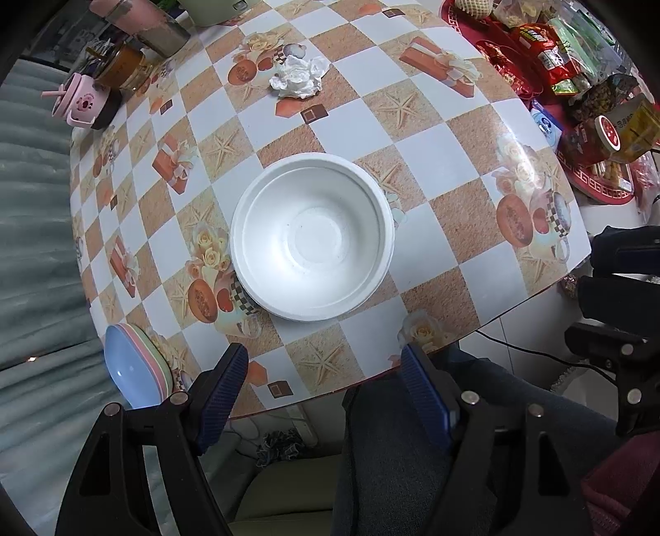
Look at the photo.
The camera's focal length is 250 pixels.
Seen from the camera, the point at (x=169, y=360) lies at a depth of thirty-one centimetres.
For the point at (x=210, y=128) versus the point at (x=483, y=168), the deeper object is the point at (x=210, y=128).
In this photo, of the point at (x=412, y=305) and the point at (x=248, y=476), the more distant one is the point at (x=248, y=476).
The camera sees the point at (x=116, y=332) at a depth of twenty-eight centimetres.
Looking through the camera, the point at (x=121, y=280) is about thirty-one centimetres away.
